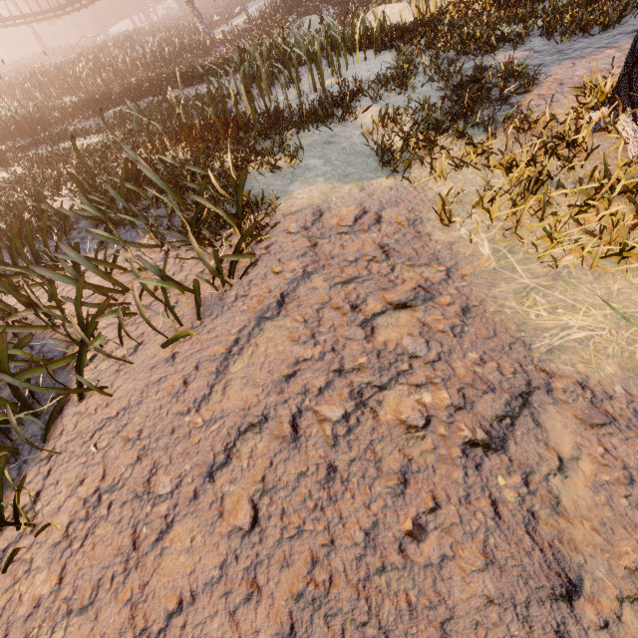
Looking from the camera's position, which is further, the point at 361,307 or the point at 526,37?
the point at 526,37

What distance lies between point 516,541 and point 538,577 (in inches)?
5.7

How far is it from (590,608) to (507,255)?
8.68ft

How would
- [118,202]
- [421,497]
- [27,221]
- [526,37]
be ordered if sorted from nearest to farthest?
[421,497]
[27,221]
[118,202]
[526,37]

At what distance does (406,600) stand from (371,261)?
8.76 feet

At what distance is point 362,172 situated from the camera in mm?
4750

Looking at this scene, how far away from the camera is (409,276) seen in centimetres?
311

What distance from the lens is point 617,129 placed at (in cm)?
376

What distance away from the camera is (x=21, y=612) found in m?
1.68

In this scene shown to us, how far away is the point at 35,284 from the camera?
399 cm

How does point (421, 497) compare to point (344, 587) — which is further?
point (421, 497)

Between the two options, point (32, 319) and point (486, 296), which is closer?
point (486, 296)

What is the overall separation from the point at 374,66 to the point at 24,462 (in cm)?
1018

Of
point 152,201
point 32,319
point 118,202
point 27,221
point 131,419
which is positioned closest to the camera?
point 131,419

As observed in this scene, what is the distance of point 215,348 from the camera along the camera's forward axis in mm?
2766

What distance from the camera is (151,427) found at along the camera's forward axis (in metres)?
2.31

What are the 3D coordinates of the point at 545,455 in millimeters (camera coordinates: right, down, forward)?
(1318, 791, 1854)

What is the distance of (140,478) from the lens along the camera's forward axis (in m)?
2.05

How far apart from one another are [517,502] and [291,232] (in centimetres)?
333

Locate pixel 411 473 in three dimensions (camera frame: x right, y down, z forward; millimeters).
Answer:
(536, 895, 1854)

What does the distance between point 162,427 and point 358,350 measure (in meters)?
1.55

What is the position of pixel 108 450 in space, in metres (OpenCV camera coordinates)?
(-1.49, 0.92, 2.25)

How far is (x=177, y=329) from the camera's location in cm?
302
